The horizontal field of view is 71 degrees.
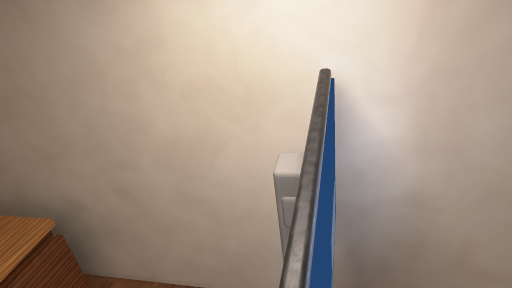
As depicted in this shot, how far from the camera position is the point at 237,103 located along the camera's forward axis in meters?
2.14

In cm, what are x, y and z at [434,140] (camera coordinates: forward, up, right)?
(199.9, 2.0, 99.9)

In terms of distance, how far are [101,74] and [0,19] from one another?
0.68 metres

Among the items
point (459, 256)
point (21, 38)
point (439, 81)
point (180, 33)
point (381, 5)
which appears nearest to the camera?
point (381, 5)

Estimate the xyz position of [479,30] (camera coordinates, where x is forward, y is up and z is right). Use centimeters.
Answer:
(166.9, 53.0, 104.4)

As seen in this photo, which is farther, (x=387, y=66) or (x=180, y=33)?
(x=180, y=33)

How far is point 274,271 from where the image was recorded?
286.8cm

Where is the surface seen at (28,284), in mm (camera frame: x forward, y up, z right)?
(2345, -922, -1494)

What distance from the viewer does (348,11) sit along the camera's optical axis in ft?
5.73

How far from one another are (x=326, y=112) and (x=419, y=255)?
1.63 m

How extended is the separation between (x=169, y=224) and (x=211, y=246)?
14.94 inches

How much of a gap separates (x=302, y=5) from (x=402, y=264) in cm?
190.0

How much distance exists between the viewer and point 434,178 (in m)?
2.12

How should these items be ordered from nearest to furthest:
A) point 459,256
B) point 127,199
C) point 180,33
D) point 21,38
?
1. point 180,33
2. point 21,38
3. point 459,256
4. point 127,199

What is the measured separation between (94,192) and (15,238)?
1.955 ft

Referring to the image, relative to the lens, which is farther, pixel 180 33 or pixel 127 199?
pixel 127 199

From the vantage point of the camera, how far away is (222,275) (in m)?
3.04

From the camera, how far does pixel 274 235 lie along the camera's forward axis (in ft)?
8.72

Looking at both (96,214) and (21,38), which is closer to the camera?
(21,38)

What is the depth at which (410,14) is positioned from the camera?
169.5 centimetres

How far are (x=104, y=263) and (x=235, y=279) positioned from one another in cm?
127.0

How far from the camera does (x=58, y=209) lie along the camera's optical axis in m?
3.05

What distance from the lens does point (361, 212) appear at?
93.37 inches
